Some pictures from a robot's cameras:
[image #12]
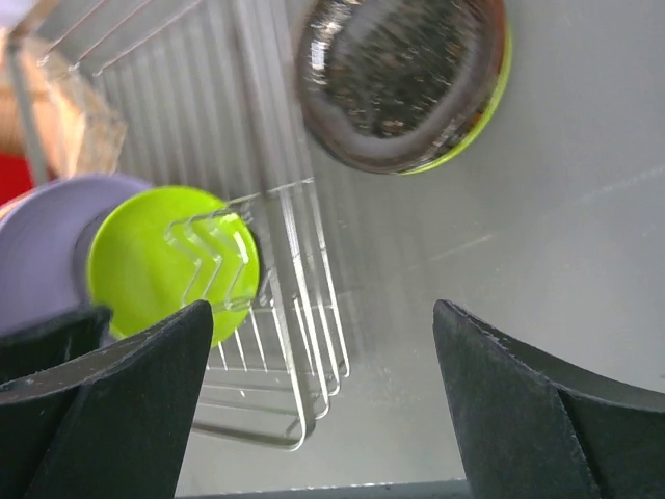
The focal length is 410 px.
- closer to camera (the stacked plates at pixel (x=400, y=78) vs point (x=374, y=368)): The stacked plates at pixel (x=400, y=78).
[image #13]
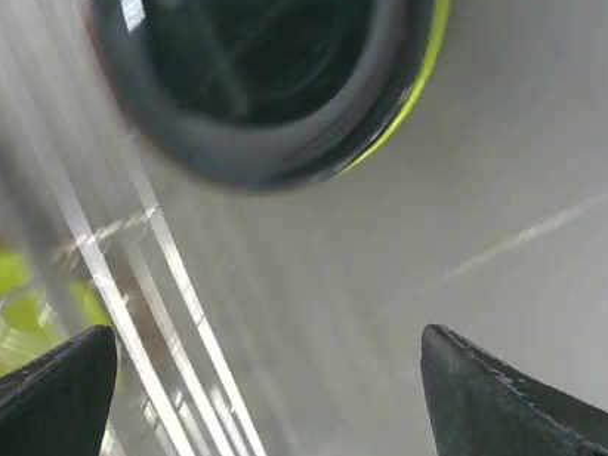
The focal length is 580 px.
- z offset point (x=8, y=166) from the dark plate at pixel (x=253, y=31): 0.13 m.
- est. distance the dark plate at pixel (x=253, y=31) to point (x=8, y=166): 0.22 m.
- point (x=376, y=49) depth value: 0.21 m.
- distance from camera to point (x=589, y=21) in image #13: 0.20 m.
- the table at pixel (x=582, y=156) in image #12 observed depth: 0.26 m.
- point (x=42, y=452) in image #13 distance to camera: 0.10 m.
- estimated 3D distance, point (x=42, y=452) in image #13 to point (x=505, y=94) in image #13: 0.19 m.
